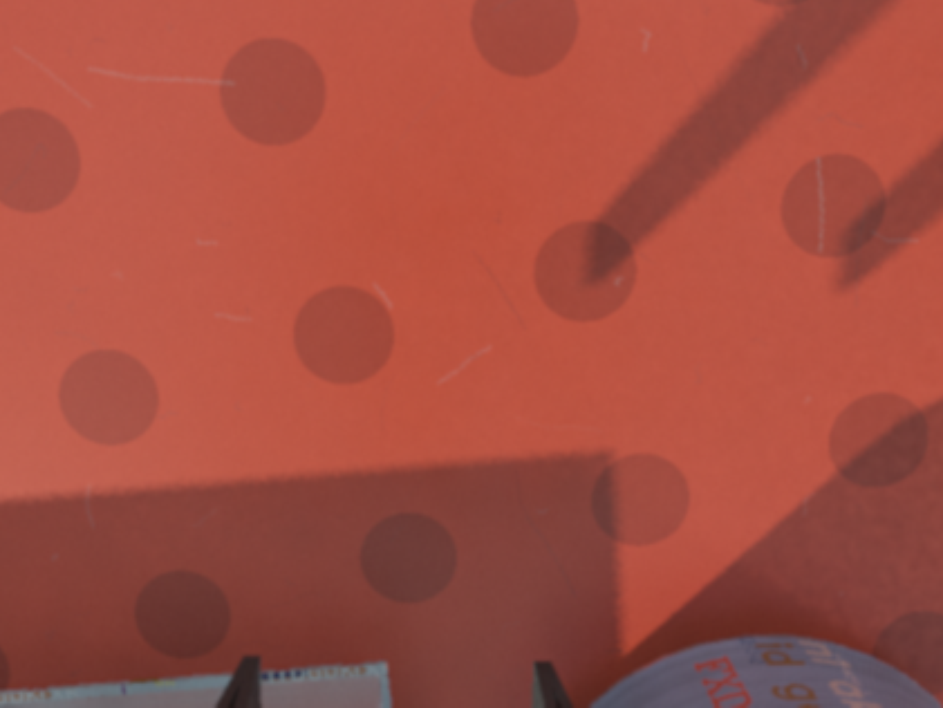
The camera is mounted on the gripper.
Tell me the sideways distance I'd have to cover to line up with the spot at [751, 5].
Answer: Right 5.6 cm.
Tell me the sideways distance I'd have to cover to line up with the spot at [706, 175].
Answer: Right 5.1 cm.
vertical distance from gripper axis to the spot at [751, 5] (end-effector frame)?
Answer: Up 9.6 cm.
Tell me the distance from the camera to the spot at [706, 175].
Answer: 16.0 cm.
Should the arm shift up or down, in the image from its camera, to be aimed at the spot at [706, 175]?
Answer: Up.
